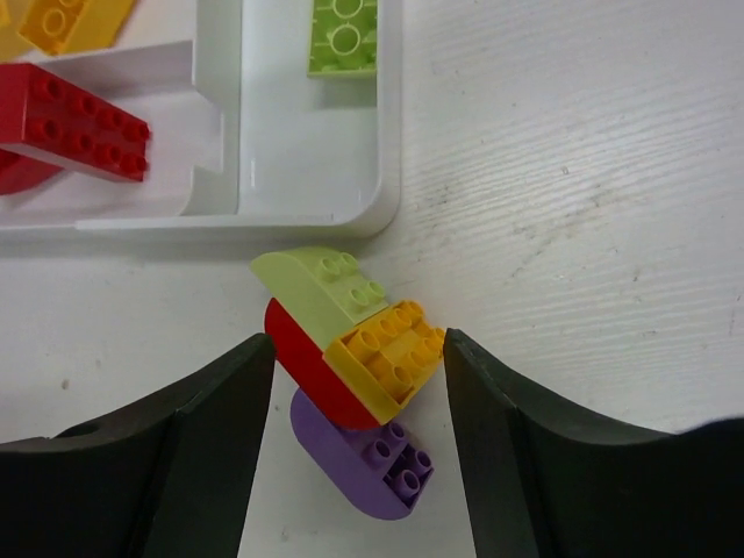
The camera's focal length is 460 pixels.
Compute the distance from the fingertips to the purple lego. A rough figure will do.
The gap between the jaw tips and the purple lego is about 6 cm.
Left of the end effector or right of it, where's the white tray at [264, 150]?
Relative to the end effector, the white tray falls on the left.
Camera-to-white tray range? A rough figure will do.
In this image, the depth of the white tray is roughly 22 cm.
